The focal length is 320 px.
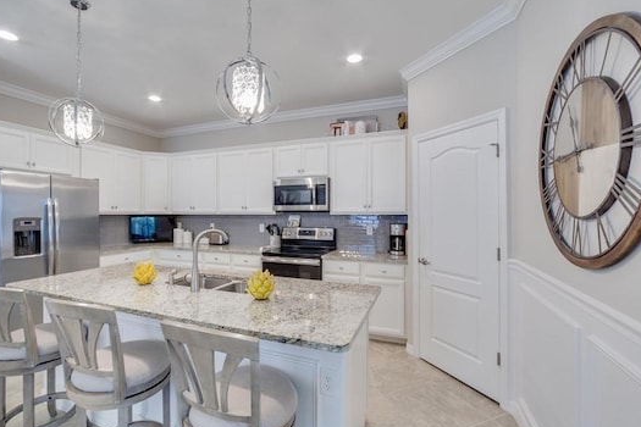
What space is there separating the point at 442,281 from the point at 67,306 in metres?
2.66

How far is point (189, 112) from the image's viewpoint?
175 inches

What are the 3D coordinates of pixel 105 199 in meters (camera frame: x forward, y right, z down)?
(4.07, -2.83, -0.18)

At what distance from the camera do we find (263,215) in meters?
4.66

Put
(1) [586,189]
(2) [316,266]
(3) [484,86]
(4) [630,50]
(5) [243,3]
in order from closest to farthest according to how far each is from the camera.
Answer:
(4) [630,50], (1) [586,189], (5) [243,3], (3) [484,86], (2) [316,266]

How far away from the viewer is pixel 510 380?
7.66 ft

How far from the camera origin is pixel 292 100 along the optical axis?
4048 millimetres

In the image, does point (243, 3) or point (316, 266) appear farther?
point (316, 266)

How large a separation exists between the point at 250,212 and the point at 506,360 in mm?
3231

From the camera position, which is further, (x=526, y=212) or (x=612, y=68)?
(x=526, y=212)

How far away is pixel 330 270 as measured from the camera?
3660 millimetres

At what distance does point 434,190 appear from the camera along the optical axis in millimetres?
2977

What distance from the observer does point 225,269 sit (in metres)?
4.20

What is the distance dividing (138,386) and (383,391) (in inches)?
72.4

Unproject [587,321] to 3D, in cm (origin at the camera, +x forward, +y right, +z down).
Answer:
(137, 106, 43)

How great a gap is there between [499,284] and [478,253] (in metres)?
0.28

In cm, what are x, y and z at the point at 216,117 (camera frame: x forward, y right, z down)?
(473, -157, -143)

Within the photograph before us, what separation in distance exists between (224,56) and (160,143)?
3.20 meters

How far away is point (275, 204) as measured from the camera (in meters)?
4.20

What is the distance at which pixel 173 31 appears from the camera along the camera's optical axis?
95.9 inches

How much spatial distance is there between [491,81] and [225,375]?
2.59 m

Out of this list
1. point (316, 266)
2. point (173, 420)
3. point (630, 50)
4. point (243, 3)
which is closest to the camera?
point (630, 50)

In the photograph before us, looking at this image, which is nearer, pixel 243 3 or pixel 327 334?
pixel 327 334
